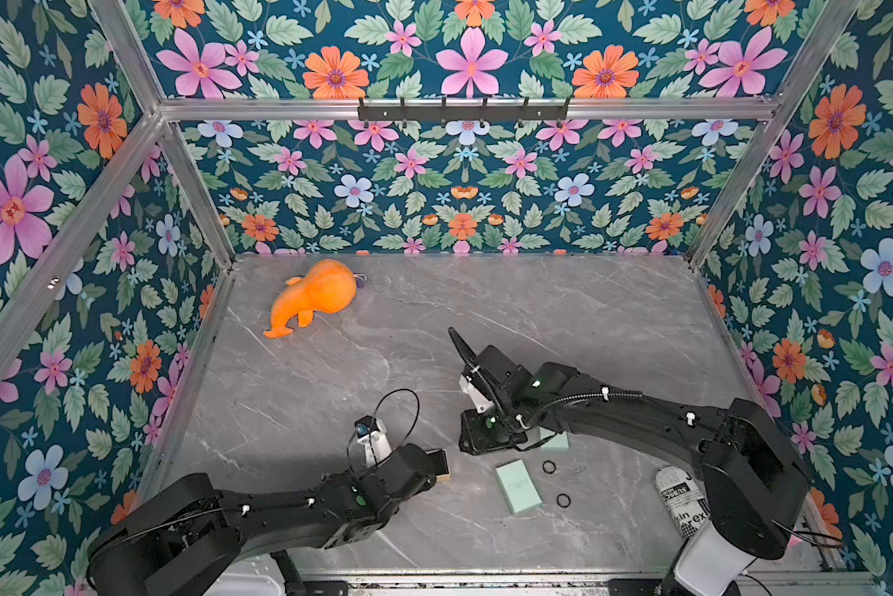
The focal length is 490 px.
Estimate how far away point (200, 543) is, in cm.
43.6
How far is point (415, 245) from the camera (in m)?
1.240
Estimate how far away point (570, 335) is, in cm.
108.2
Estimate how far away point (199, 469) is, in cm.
90.5
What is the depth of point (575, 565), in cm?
80.3
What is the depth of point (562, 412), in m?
0.586
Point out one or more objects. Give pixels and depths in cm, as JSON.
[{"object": "orange plush toy", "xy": [330, 286], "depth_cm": 108.3}]
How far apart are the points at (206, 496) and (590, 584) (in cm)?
62.0
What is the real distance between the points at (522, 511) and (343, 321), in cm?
54.4
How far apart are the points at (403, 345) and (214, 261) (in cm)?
55.2
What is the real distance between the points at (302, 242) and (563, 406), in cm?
85.7
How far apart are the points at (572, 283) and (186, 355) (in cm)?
90.4
